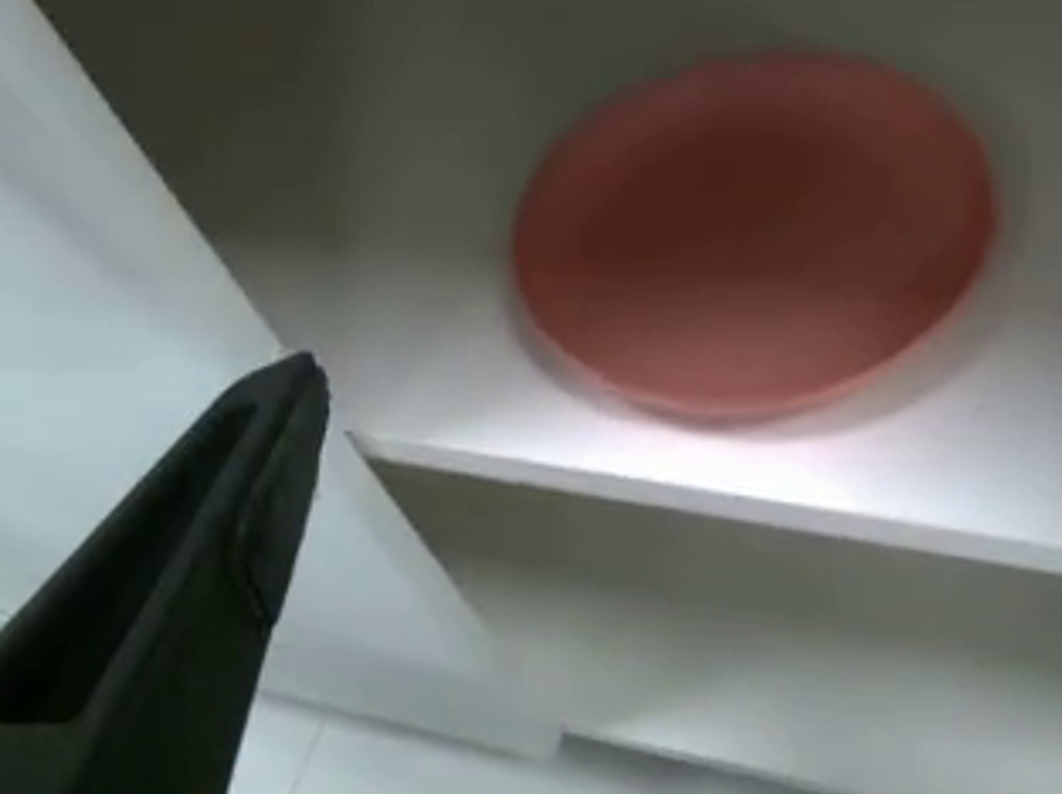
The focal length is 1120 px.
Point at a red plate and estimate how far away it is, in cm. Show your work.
Position in the image: (758, 212)
Edges: (525, 312), (986, 158)
Apparent size = √((986 − 525)² + (312 − 158)²) = 486 px
Actual size ≈ 15.5 cm
Distance from the camera = focal length × actual size ÷ apparent size = 1120 × 15.5 ÷ 486 = 35.7 cm
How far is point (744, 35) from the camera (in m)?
0.434
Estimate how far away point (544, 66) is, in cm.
44.5
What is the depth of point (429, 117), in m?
0.441
